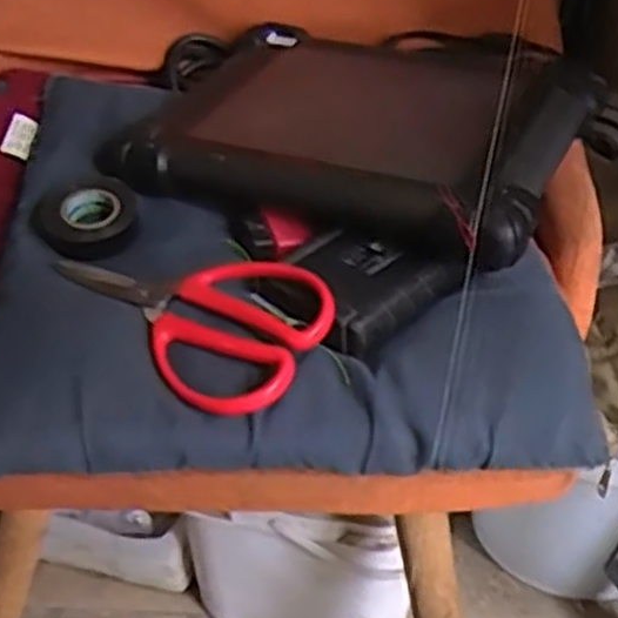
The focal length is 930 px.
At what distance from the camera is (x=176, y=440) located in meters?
0.503

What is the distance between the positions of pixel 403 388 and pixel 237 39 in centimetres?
39.5

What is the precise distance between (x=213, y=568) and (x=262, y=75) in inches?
16.85

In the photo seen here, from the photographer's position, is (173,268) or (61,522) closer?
(173,268)

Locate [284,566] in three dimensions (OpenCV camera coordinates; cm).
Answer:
(-2.0, 21.8, 79.3)

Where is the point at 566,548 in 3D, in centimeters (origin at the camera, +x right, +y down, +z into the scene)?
(24.1, 22.3, 86.5)

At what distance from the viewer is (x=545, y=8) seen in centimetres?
69.5

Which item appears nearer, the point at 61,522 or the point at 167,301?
the point at 167,301

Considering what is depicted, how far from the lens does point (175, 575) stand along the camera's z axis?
2.908ft

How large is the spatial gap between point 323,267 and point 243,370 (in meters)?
0.090

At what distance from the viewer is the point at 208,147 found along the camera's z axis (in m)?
0.628

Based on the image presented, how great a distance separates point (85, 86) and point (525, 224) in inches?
14.32

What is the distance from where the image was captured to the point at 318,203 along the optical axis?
24.72 inches

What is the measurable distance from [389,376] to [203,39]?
0.391 metres

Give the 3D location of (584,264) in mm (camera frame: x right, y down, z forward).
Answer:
(195, -31, 655)

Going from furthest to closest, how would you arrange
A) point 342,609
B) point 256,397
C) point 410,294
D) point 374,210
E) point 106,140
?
point 342,609
point 106,140
point 374,210
point 410,294
point 256,397

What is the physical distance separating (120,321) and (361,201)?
0.181 m

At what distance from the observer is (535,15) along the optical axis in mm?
690

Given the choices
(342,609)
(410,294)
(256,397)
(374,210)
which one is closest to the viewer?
(256,397)

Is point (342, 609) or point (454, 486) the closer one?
point (454, 486)

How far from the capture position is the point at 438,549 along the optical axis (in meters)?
0.648

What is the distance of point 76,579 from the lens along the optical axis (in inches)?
37.70

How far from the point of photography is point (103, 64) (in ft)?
2.534
